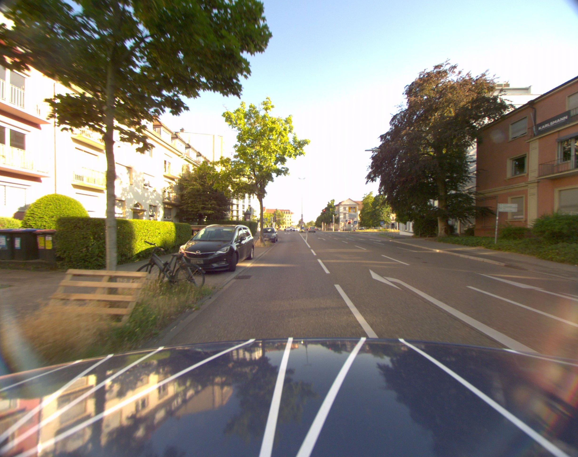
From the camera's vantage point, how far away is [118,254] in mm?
8232

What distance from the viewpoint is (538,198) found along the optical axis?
15.9m

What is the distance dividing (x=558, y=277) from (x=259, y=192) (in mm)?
18503

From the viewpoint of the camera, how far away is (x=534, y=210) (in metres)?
16.0

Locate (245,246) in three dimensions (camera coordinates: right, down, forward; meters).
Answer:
(-1.83, 0.76, 9.05)

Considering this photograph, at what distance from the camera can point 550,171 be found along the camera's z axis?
15072 millimetres

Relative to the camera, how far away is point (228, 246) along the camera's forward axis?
24.2 feet

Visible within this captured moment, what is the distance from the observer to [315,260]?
34.4 ft

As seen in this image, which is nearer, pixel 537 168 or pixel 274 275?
pixel 274 275

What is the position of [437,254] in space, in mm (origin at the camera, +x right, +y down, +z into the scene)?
(9803, 1732, 14123)

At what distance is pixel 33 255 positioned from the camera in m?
7.46

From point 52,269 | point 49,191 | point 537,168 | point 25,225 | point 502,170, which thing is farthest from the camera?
point 502,170

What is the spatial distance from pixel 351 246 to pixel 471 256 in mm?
7416

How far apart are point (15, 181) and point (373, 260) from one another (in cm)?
1858

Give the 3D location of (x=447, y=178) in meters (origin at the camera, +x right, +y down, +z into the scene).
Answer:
(15.61, -4.91, 21.09)

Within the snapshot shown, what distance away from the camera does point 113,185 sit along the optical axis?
17.1 meters

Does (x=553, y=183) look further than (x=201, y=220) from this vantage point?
No

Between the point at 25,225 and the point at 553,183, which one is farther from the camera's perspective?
the point at 553,183

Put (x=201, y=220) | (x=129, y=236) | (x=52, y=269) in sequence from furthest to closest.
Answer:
(x=201, y=220), (x=129, y=236), (x=52, y=269)

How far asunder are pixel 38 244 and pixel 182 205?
18.2 metres

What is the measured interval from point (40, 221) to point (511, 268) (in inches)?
853

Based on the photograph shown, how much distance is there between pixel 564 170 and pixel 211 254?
74.4ft

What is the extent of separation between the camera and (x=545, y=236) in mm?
10548
